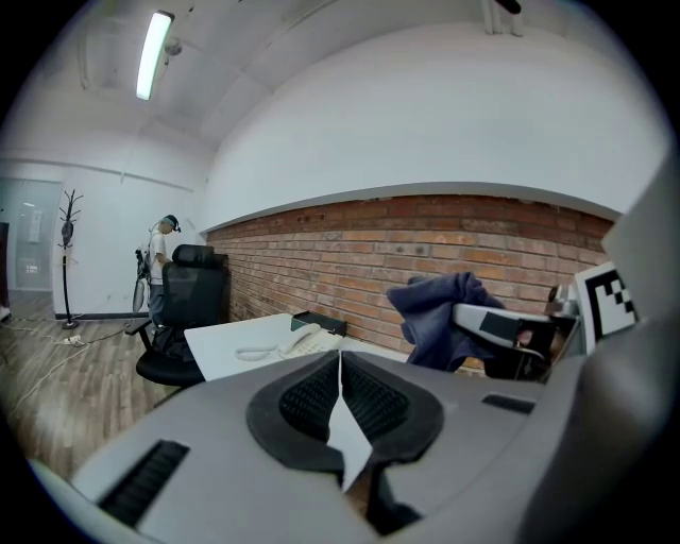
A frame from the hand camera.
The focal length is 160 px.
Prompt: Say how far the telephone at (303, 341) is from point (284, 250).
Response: 69.6 centimeters

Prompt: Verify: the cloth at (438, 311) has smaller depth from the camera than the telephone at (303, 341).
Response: Yes

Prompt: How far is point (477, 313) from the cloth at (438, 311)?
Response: 4.4 centimeters

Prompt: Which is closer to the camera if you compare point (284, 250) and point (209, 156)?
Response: Point (284, 250)

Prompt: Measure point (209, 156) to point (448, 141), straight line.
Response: 367.9 centimeters

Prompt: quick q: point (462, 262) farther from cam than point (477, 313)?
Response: Yes

